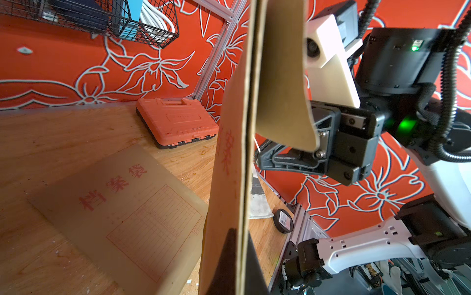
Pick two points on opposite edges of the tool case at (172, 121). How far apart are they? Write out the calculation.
Real span ≈ 27.2 cm
Endpoints: (144, 122), (214, 120)
Apparent span = √((214 - 144)² + (122 - 120)²) = 70 px
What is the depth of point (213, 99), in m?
0.87
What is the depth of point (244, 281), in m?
0.06
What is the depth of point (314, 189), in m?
0.72
